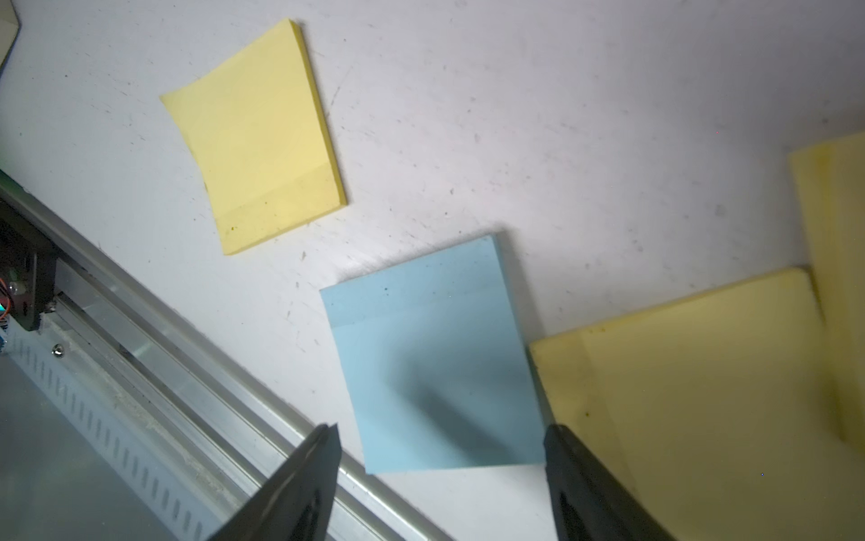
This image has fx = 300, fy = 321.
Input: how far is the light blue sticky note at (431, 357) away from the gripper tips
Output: Estimated at 1.1 in.
